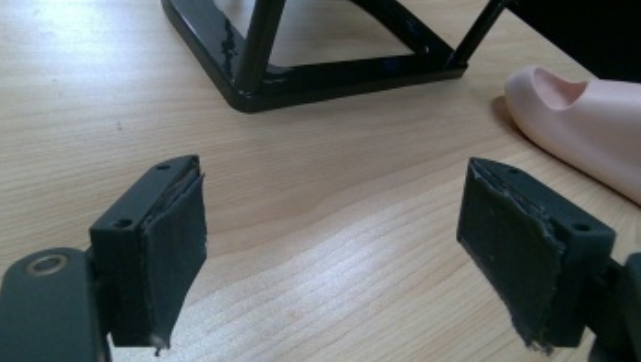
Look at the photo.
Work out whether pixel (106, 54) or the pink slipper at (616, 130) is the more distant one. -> The pink slipper at (616, 130)
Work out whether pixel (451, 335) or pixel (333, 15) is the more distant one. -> Pixel (333, 15)
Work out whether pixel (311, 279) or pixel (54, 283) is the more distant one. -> Pixel (311, 279)
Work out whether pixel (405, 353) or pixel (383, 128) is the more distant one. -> Pixel (383, 128)
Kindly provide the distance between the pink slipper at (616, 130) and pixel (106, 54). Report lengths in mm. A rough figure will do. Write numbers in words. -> Three hundred ninety-five millimetres
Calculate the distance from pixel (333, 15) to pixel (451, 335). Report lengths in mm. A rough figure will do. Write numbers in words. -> Three hundred nineteen millimetres
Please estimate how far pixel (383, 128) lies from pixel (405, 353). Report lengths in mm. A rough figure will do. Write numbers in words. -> One hundred sixty-nine millimetres
